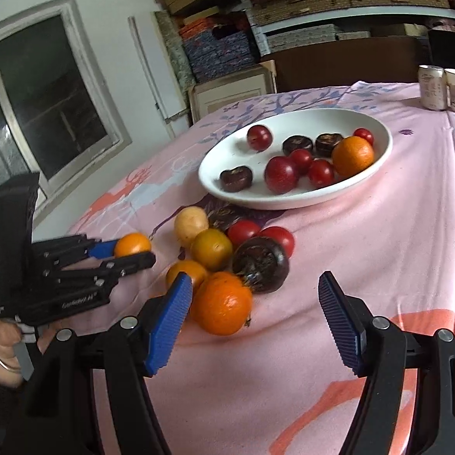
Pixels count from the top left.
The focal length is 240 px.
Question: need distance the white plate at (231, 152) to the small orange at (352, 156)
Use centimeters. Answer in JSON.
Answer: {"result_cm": 21.2}

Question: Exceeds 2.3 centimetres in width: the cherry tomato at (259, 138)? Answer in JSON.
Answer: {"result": true}

